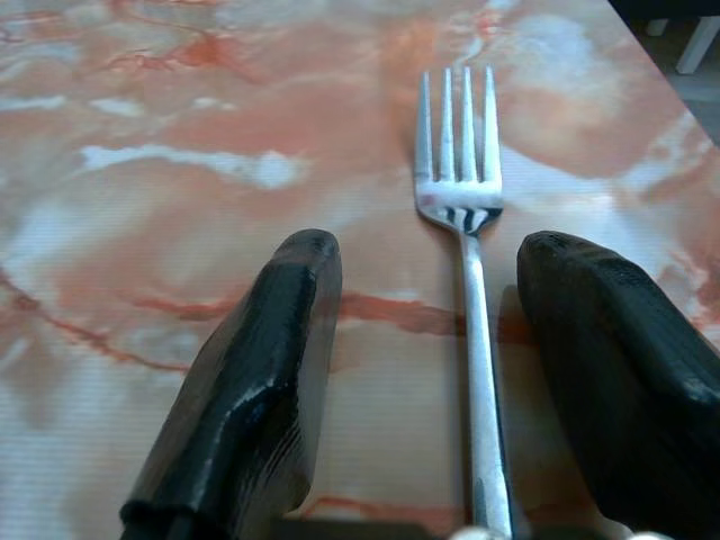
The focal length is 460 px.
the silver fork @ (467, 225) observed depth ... 11.6 centimetres
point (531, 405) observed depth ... 9.0 centimetres
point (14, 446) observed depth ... 9.1 centimetres
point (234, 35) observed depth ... 21.5 centimetres
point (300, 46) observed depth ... 20.2 centimetres
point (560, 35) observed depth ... 19.3 centimetres
